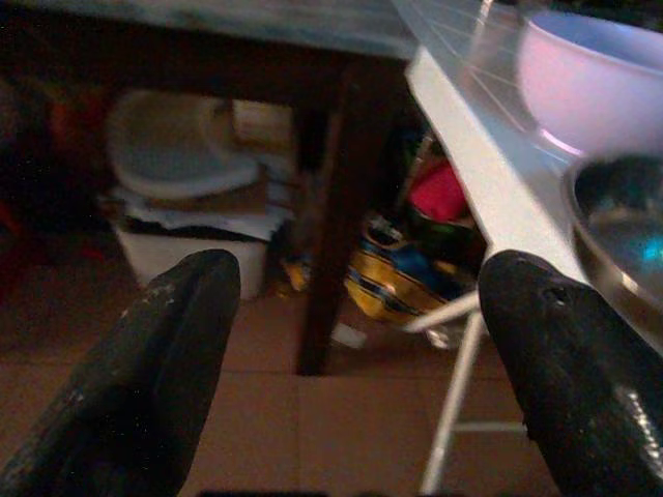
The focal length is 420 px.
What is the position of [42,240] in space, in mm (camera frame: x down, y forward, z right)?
(-14, 939, -654)

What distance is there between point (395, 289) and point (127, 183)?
0.556 meters

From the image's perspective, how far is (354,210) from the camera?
57.0 centimetres

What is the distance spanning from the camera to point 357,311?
962 millimetres

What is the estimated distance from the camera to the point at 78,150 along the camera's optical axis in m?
0.896

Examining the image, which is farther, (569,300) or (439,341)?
(439,341)

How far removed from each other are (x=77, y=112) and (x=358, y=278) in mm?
675

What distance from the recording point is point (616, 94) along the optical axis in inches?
8.92

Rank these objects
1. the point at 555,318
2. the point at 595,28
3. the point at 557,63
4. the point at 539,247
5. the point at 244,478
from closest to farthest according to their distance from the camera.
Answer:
the point at 555,318
the point at 539,247
the point at 557,63
the point at 595,28
the point at 244,478

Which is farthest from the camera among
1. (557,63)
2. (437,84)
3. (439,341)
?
(439,341)

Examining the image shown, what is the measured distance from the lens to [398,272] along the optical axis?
0.845 m

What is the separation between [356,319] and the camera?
3.115 ft

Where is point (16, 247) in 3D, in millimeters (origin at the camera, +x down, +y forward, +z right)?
(2, 832, -633)

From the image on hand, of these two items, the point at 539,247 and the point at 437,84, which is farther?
the point at 437,84

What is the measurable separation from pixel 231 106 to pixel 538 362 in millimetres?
1002

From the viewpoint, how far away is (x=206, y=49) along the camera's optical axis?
0.411 metres

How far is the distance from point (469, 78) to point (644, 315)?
27.5 centimetres

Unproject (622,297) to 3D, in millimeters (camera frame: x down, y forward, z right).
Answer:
(19, 160, 109)

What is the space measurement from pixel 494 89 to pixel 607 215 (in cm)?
17.3

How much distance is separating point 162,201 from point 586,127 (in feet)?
2.407

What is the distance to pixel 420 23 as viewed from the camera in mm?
492

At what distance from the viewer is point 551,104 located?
26.1cm

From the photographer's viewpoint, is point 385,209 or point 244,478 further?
point 385,209
